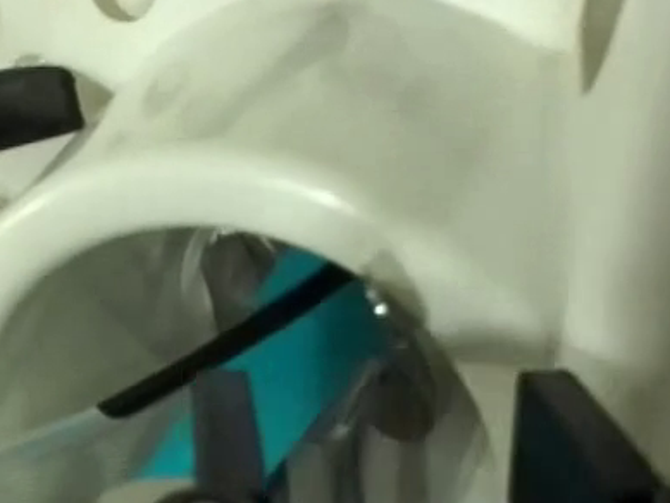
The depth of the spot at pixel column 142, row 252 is 255 millimeters.
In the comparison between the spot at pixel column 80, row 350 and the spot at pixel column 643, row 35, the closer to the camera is the spot at pixel column 643, row 35.
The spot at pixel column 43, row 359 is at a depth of 229 millimeters.
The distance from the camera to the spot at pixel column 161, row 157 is 193 millimeters.
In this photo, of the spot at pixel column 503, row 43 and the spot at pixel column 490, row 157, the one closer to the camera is the spot at pixel column 490, row 157.
